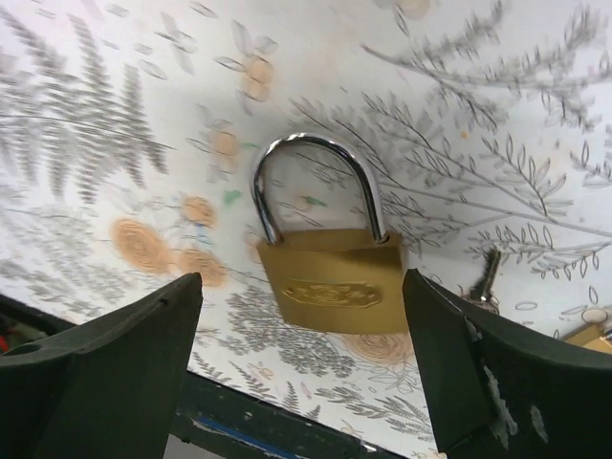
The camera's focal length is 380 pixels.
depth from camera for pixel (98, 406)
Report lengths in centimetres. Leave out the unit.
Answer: 7.7
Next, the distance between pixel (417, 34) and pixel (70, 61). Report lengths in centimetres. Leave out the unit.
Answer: 14.8
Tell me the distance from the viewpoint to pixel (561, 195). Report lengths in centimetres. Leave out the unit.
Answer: 13.3
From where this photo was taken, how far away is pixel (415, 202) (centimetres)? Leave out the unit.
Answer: 15.2
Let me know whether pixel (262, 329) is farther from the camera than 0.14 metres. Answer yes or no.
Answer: yes
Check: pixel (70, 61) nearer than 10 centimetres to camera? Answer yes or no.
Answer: no
